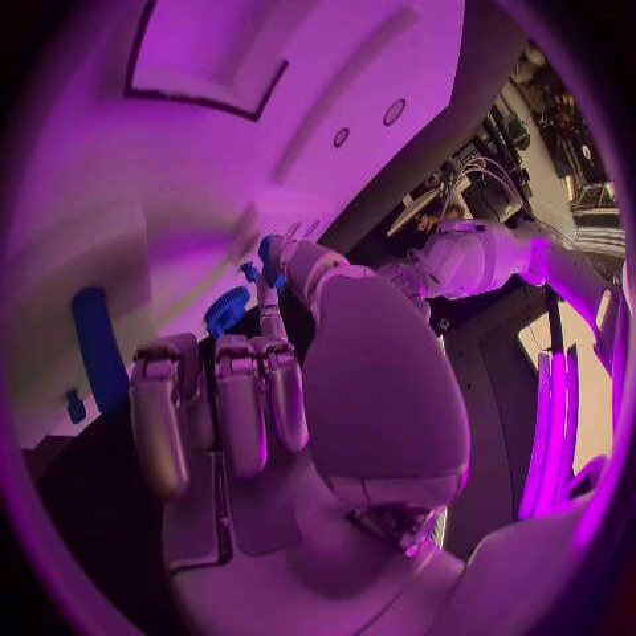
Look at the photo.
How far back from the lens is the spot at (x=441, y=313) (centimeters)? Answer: Measured from the camera, the spot at (x=441, y=313) is 242.1 cm away.
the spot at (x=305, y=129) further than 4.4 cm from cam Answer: yes
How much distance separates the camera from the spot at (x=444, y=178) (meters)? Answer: The distance from the camera to the spot at (x=444, y=178) is 1.016 m.
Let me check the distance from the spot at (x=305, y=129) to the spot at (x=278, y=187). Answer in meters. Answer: The distance of the spot at (x=305, y=129) from the spot at (x=278, y=187) is about 0.036 m.
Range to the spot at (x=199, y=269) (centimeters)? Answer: Along the camera's viewing axis, the spot at (x=199, y=269) is 11.2 cm out.
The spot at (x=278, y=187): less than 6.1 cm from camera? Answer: no
